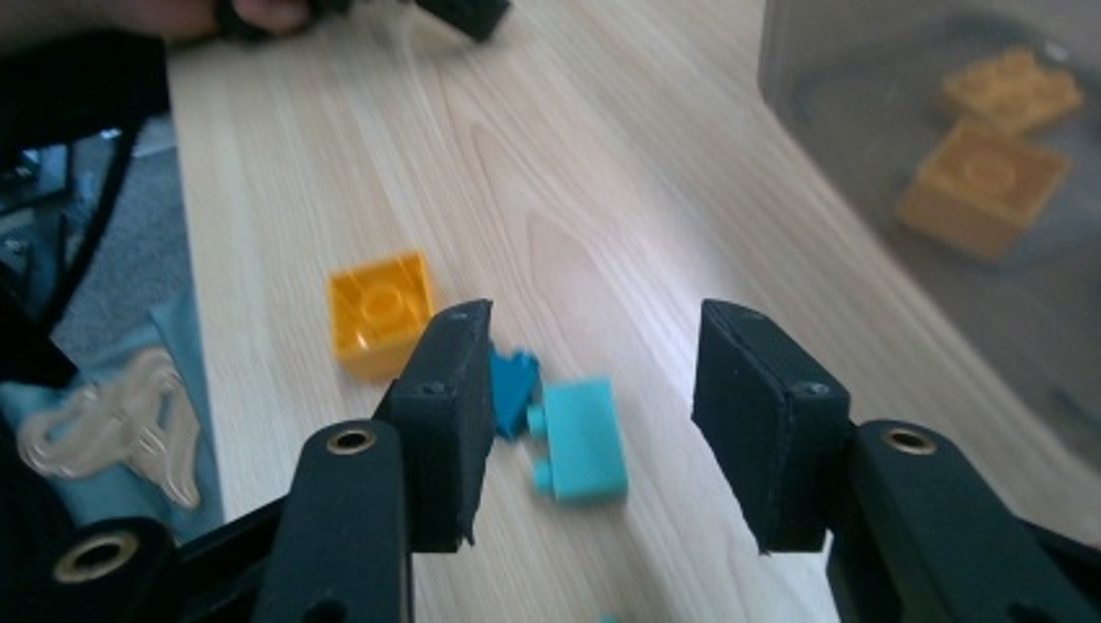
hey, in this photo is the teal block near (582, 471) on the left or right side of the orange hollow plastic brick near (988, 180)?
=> left
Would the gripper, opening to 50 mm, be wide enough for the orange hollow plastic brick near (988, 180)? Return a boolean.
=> true
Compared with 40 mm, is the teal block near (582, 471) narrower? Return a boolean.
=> true
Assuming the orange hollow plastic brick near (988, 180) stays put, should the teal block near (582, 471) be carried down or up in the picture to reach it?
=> up
